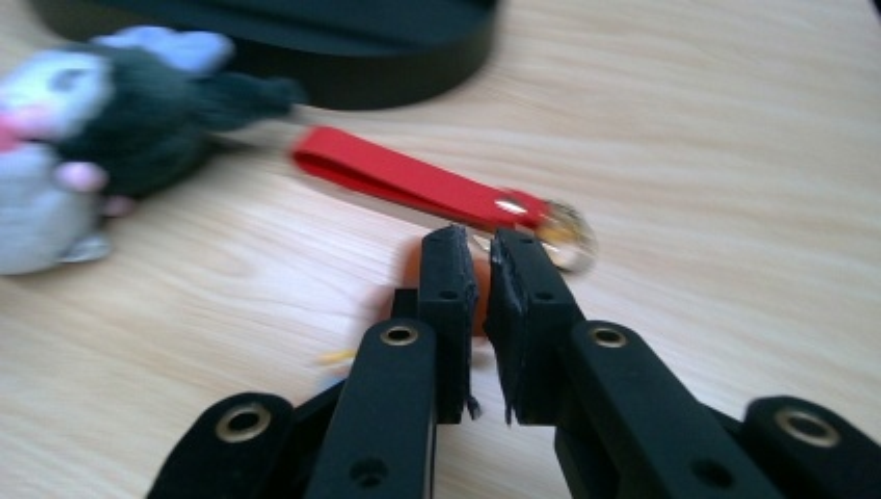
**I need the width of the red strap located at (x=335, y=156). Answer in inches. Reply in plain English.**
The breadth of the red strap located at (x=335, y=156) is about 0.7 in.

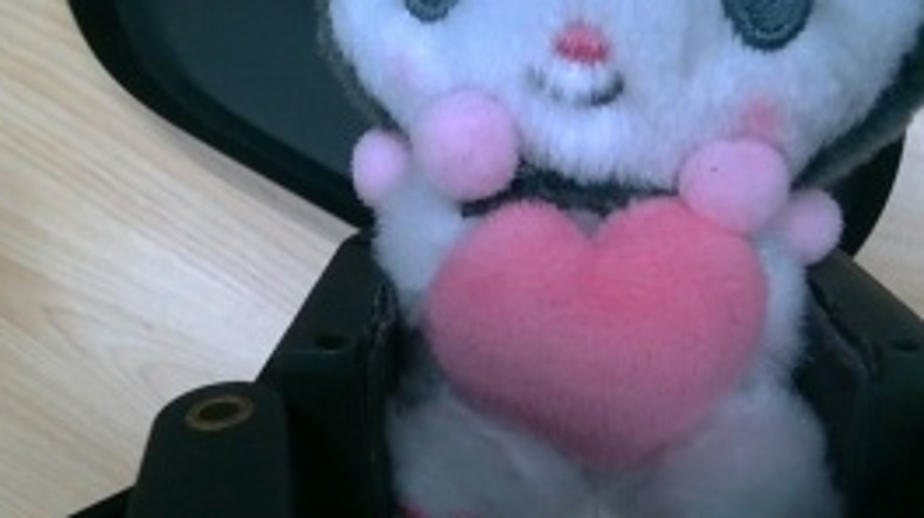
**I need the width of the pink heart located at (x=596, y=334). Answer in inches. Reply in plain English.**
The breadth of the pink heart located at (x=596, y=334) is about 1.2 in.

